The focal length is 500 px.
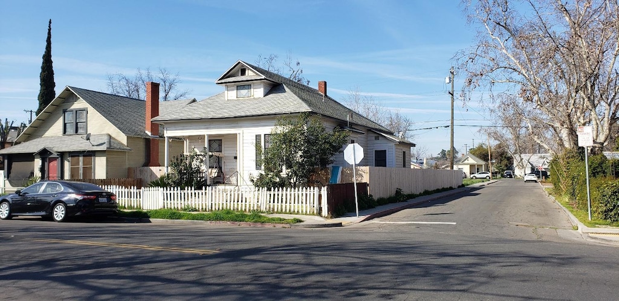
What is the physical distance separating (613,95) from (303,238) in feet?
58.9

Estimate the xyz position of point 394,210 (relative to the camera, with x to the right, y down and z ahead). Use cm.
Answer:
(361, 253, 2119)

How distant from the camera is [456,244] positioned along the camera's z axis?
11.2 meters

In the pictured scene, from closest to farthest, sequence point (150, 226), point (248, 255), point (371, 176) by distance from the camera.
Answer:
point (248, 255), point (150, 226), point (371, 176)

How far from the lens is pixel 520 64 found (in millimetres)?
24109

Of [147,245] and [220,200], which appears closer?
[147,245]

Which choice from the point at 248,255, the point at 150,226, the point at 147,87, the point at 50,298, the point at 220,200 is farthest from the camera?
the point at 147,87

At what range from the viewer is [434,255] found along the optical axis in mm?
9492

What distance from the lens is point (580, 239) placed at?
13.1 metres

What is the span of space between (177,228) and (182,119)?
11.2 m

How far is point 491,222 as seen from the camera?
1695 centimetres

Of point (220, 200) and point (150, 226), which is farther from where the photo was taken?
point (220, 200)

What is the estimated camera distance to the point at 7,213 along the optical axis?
18.0 metres

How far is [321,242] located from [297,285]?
4145mm

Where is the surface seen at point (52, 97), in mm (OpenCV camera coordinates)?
(-22262, -4630, 43156)

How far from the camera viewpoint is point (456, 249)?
10.3m

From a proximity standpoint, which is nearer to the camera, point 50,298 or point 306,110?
point 50,298

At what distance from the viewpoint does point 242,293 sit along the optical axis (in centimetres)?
671

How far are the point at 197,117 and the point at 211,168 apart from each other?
3295 mm

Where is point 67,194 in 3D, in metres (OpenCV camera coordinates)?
(-8.31, 1.50, 17.11)

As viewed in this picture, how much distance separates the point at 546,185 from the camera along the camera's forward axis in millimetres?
51844

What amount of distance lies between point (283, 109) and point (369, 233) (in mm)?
11479

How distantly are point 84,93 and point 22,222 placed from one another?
17.4 meters
